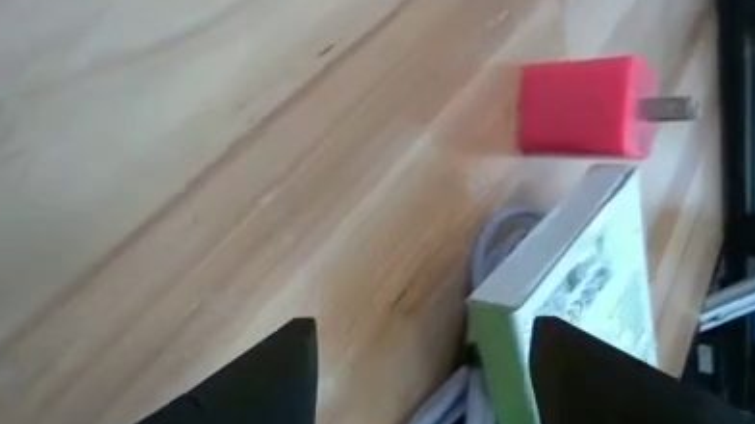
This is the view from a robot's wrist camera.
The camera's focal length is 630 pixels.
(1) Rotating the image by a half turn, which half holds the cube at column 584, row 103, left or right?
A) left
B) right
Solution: A
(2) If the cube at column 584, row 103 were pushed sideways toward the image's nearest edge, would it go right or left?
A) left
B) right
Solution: B
